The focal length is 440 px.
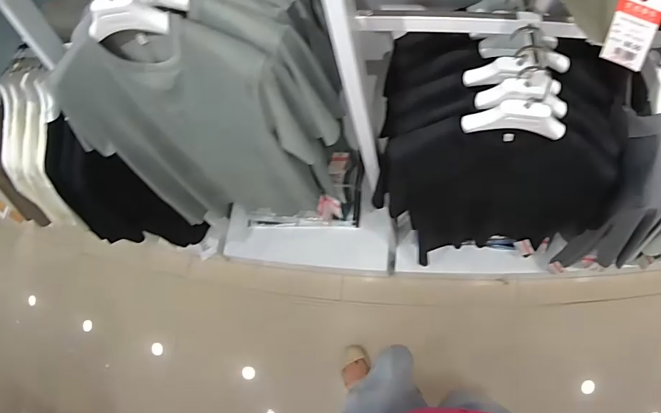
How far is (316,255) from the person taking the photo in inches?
59.01

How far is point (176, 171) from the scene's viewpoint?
96.8cm

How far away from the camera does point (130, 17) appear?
1.728 ft

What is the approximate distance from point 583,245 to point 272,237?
101.1 centimetres

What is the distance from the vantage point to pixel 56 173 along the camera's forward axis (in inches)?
38.05

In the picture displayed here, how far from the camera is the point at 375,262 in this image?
144.0 centimetres

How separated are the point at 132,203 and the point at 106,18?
1.882 ft

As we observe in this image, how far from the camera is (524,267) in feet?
4.142

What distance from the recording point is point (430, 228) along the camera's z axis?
110.4 cm

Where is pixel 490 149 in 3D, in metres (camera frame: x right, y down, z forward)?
(0.291, -0.098, 0.757)

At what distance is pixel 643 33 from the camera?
31.8 cm

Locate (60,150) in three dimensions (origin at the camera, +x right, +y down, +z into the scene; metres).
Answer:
(-0.671, -0.098, 0.931)

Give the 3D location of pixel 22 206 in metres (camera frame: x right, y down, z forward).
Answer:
(-1.013, 0.062, 1.183)

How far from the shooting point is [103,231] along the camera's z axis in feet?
3.582

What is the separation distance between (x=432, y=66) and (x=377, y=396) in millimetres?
607

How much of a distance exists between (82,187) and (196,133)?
378mm
